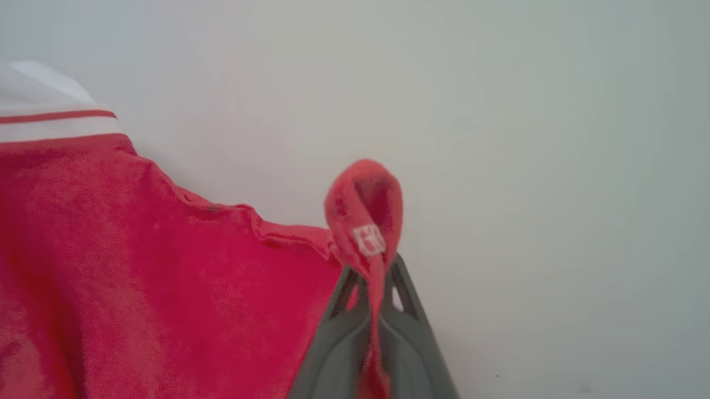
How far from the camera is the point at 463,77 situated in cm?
24.7

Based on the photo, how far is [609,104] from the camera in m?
0.234

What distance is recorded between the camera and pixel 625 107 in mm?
232

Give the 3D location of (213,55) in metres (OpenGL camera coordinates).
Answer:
(-0.103, 0.105, -0.279)

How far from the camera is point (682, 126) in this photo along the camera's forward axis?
0.747 ft

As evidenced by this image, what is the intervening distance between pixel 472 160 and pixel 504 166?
0.073ft

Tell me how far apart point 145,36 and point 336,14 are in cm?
14.5

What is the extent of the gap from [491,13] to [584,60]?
0.214 feet

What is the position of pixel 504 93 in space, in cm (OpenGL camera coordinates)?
(9.9, 6.9, -24.5)

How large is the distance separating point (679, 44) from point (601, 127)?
6.3 cm

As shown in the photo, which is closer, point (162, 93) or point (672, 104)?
point (672, 104)

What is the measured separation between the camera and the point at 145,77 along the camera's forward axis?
295 millimetres

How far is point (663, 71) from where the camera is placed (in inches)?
8.69

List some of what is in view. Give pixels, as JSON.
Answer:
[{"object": "garment", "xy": [110, 288]}]

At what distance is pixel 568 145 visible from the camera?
248 millimetres

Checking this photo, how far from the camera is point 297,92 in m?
0.275
